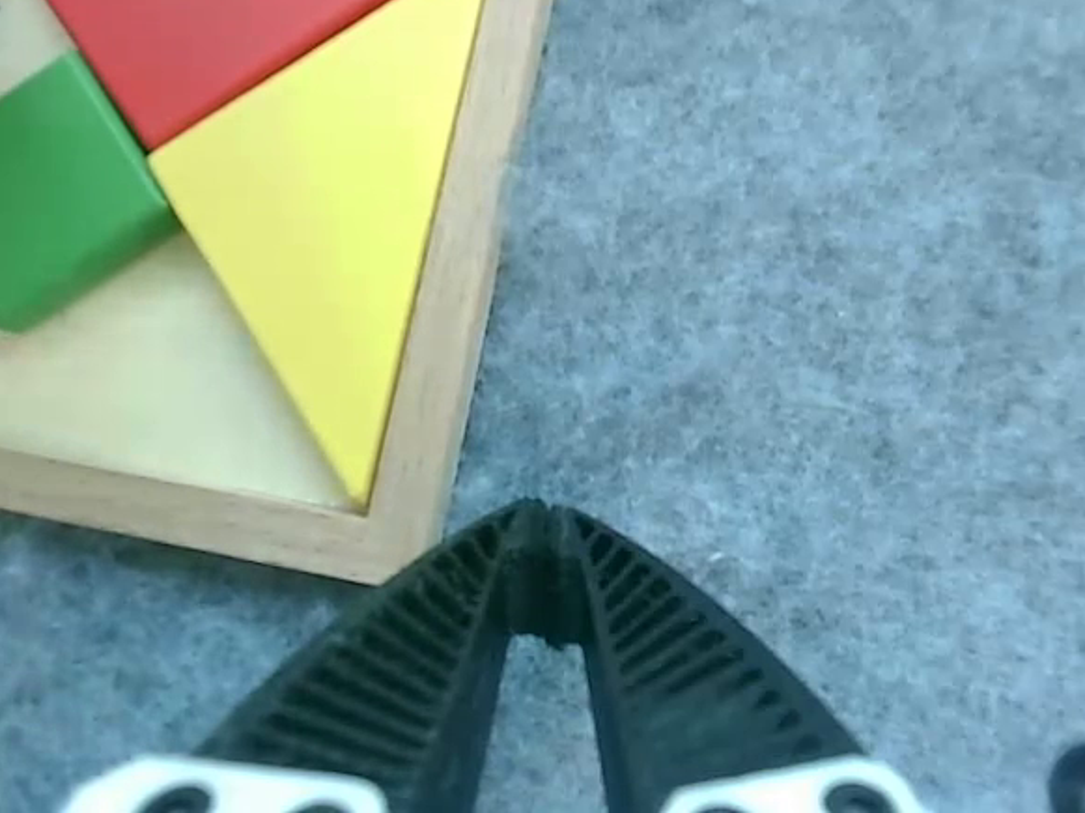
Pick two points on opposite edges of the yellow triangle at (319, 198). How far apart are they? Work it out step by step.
Real size ≈ 4.7 cm
Opposite edges: (151, 160), (429, 224)
Size in pixels = sqrt((429 - 151)^2 + (224 - 160)^2) = 285 px
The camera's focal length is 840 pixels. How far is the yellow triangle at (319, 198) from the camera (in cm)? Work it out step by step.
Distance from the camera = focal length * real size / size in pixels = 840 * 4.7 / 285 = 13.9 cm
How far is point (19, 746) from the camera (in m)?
0.135
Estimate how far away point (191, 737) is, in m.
0.134
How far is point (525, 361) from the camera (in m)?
0.139
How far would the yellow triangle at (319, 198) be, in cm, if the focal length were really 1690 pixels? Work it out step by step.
Distance from the camera = focal length * real size / size in pixels = 1690 * 4.7 / 285 = 27.9 cm
